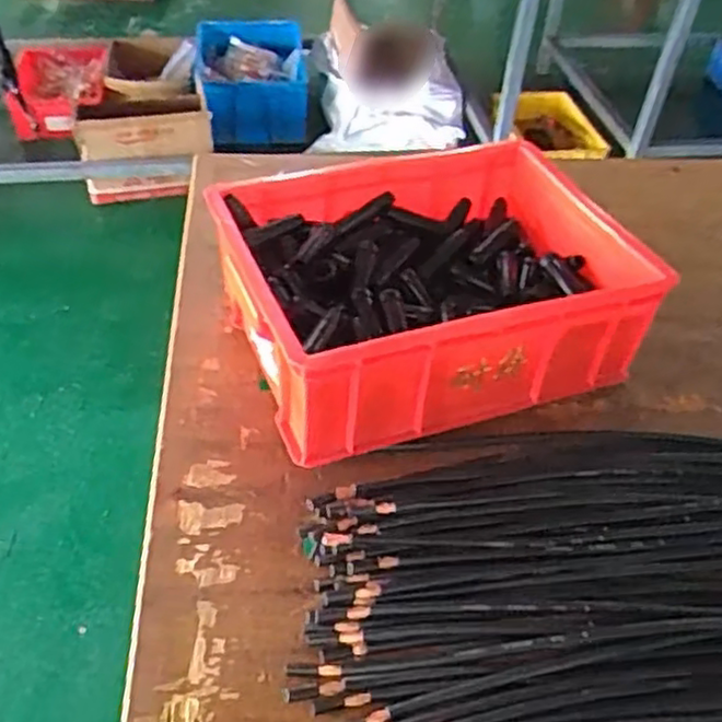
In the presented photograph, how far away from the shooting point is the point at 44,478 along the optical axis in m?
1.612

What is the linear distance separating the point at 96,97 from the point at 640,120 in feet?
5.885

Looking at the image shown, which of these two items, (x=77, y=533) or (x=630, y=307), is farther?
(x=77, y=533)

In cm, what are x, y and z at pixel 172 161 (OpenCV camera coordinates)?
(-54.1, -57.2, 217.8)

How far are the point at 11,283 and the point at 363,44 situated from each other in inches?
56.12

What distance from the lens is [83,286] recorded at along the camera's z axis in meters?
2.052

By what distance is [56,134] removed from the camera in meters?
2.366

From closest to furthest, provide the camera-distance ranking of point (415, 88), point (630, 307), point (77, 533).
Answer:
point (630, 307) → point (77, 533) → point (415, 88)

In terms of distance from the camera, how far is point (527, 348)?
0.737m

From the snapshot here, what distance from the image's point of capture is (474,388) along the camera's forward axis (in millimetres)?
745

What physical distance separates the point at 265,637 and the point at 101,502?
1.037m

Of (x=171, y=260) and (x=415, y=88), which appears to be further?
(x=415, y=88)

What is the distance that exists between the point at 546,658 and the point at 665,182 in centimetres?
78.3

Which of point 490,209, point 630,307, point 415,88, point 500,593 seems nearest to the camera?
point 500,593

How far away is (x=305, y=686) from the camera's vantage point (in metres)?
0.585

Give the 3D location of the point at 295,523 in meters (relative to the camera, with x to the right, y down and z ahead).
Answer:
(-0.059, 0.146, 0.684)

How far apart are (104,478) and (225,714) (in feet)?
3.673

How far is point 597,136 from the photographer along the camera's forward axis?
2377 millimetres

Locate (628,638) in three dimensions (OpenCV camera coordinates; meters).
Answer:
(0.216, 0.224, 0.614)

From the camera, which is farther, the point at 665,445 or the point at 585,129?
the point at 585,129

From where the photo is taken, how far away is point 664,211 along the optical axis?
42.14 inches

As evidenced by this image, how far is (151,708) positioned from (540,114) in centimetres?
242.2

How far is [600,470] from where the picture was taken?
73.1 cm
